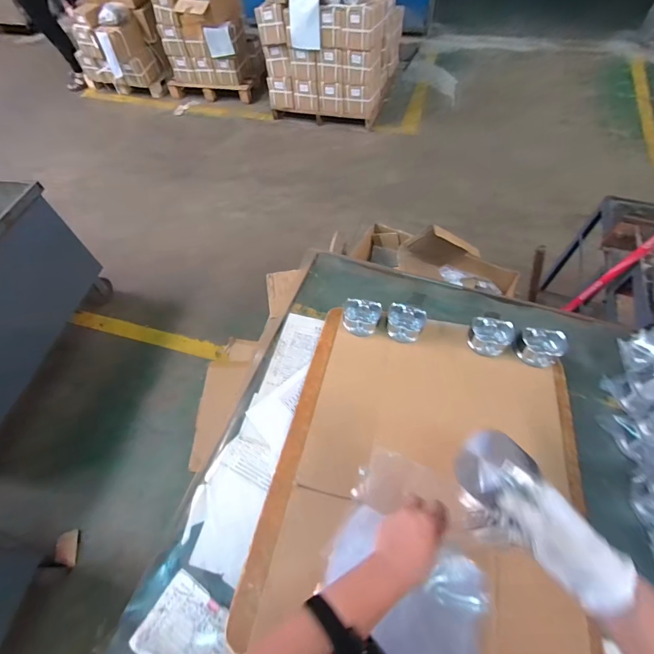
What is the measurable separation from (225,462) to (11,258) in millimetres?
1321

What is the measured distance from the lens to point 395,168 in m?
2.001

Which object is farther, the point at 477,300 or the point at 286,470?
the point at 477,300

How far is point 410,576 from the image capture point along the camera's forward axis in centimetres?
37.9

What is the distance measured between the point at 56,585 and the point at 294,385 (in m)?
1.177

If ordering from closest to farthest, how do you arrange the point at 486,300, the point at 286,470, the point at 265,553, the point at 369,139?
the point at 265,553, the point at 286,470, the point at 486,300, the point at 369,139

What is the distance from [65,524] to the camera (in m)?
1.237

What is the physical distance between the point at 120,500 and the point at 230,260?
128.2 centimetres

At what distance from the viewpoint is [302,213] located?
2056 mm

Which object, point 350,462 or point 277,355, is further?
point 277,355

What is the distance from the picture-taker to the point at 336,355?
0.724 metres

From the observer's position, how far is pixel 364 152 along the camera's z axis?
2190 millimetres

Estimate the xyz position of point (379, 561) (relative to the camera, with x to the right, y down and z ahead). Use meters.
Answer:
(0.061, 0.271, 0.391)

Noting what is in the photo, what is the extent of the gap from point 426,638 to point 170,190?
2433 mm

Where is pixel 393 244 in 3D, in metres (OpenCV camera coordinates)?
(0.262, -0.325, 1.330)

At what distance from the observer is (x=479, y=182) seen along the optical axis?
2019 mm

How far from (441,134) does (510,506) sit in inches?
84.88

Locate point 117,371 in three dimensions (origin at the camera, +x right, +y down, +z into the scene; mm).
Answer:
(-928, 197, 1498)

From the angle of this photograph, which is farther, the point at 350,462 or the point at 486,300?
the point at 486,300

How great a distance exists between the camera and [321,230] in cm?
205.7

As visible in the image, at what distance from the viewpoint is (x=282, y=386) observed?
69.4 cm

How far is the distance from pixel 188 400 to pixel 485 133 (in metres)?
2.114

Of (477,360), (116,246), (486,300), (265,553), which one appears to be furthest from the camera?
(116,246)
